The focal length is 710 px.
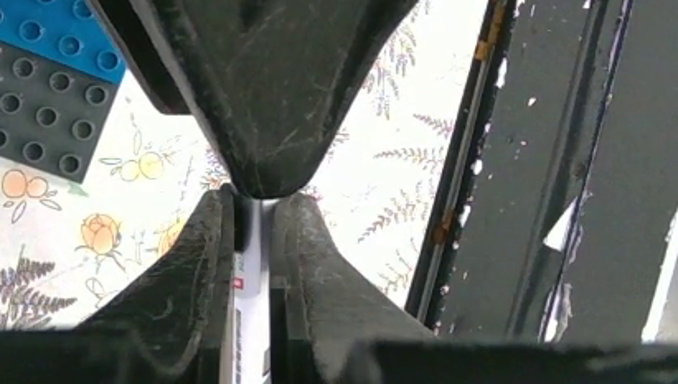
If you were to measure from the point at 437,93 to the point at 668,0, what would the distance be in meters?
0.14

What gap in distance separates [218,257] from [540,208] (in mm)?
300

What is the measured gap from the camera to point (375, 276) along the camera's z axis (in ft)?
1.18

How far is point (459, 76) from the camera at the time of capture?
35.4 cm

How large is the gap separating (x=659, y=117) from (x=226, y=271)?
344 mm

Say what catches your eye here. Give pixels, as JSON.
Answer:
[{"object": "slim black-and-white marker pen", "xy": [243, 376]}]

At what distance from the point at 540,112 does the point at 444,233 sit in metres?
0.08

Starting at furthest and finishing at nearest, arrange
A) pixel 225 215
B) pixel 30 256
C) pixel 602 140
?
pixel 602 140 → pixel 30 256 → pixel 225 215

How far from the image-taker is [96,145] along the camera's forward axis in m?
0.30

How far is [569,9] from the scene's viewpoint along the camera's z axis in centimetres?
36.3

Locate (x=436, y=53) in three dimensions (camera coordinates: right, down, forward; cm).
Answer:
(4.7, -6.8, 34.9)

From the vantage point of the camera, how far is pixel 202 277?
0.10m

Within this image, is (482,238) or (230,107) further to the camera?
(482,238)

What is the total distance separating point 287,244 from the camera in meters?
0.11

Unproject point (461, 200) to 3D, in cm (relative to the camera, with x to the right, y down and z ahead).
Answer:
(6.1, 0.3, 36.7)

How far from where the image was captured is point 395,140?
0.35 m

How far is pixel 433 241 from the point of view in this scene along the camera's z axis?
0.37 meters
